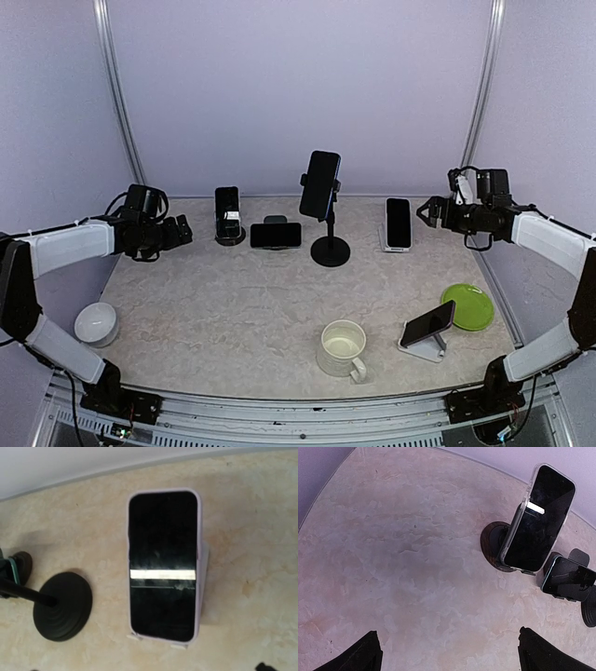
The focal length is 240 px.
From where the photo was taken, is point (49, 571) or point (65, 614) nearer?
point (65, 614)

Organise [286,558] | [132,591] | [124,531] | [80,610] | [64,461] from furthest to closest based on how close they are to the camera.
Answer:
1. [64,461]
2. [124,531]
3. [80,610]
4. [286,558]
5. [132,591]

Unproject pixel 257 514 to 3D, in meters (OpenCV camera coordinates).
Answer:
(0.155, -0.062, 0.310)

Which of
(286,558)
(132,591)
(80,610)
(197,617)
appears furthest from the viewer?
(80,610)

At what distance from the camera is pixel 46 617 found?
34.4 cm

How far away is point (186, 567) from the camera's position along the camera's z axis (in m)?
0.217

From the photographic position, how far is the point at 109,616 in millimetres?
328

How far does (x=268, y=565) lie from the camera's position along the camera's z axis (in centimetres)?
27.5

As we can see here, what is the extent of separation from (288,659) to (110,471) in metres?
0.461

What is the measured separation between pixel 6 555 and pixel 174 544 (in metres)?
0.439

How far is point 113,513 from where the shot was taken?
414 millimetres

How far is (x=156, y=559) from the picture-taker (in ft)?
0.750

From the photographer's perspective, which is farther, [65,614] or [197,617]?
[65,614]

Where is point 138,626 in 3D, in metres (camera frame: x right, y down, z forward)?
(-0.009, 0.071, 0.246)

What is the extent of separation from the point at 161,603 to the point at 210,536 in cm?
14.0

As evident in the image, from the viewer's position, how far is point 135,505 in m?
0.231

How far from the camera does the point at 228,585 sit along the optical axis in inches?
11.19

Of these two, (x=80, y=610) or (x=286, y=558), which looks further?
(x=80, y=610)

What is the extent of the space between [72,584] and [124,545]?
0.101 meters

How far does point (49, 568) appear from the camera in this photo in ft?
1.365

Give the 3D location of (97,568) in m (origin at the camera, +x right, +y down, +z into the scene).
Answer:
(-0.078, 0.014, 0.374)

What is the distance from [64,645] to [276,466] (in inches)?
16.76

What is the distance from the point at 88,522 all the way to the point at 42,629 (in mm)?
203
